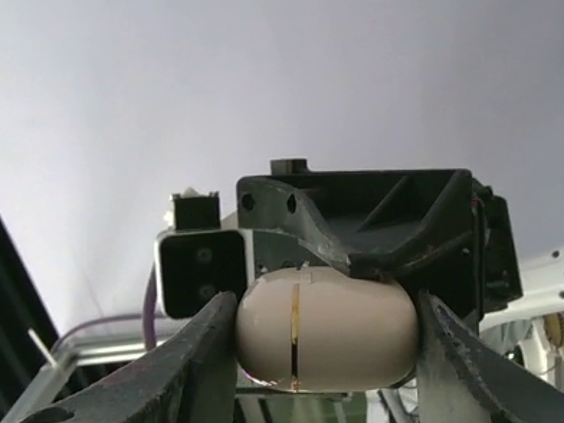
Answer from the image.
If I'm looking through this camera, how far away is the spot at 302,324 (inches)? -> About 5.0 inches.
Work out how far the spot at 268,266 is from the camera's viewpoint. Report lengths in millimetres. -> Looks like 255 millimetres.
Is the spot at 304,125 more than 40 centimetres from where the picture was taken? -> Yep.
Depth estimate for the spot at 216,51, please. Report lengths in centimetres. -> Looks like 71.2 centimetres.
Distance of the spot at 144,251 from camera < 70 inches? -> Yep.
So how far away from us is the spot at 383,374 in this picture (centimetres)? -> The spot at 383,374 sits about 12.7 centimetres away.
